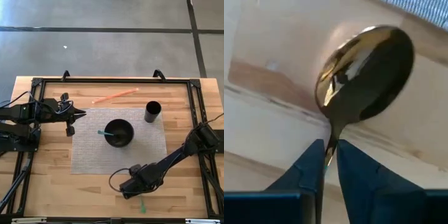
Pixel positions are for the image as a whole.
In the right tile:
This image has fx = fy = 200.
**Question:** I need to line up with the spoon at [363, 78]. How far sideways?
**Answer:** Right 1.2 cm.

